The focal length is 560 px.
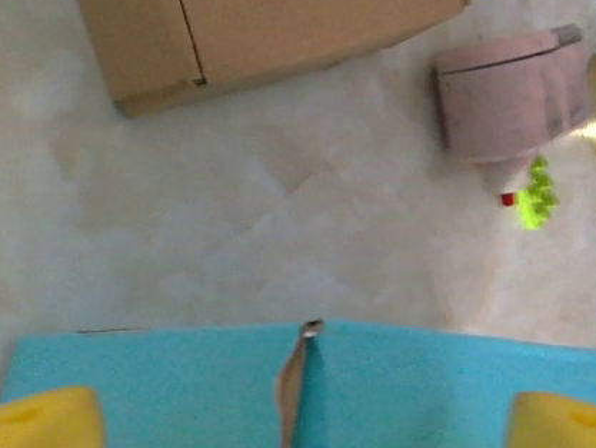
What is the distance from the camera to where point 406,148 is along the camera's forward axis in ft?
0.98

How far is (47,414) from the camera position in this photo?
0.263 ft

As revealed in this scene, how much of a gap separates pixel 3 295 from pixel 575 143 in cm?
42.5

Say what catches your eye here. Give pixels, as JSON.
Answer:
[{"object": "box", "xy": [438, 408]}]

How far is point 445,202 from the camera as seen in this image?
0.33 meters

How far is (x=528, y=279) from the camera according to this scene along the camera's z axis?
40.0 centimetres

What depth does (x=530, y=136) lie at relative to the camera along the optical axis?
0.934 ft

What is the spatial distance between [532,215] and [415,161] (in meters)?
0.12

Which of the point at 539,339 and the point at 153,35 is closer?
the point at 153,35

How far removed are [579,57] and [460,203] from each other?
10.4cm

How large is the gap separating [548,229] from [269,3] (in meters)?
0.33

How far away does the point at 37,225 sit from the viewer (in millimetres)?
177

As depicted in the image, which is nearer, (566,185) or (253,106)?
(253,106)

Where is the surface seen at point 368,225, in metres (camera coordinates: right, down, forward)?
(0.035, 0.001, 0.282)

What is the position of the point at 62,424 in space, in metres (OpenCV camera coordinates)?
(-0.034, 0.029, 0.081)

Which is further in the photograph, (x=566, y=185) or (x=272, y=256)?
(x=566, y=185)

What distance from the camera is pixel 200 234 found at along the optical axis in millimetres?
217

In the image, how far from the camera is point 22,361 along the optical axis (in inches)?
6.53
